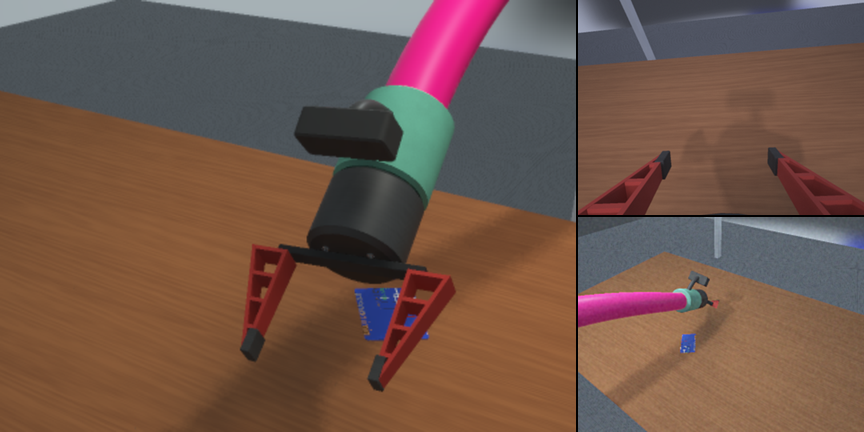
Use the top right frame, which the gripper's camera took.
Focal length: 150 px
### farther from camera: the point at (819,83) or the point at (749,68)?
the point at (749,68)

### how about the point at (662,61), is it farther than 90 centimetres from the camera
(Y/N)
N

### From the viewpoint of this shot, is the point at (787,77) under 16 centimetres away? (Y/N)
N

### Can you tell me whether the point at (608,162) or the point at (585,132) is closer to the camera?
the point at (608,162)

### Depth reading at the point at (668,86)? Roughly is fine.
about 35 centimetres

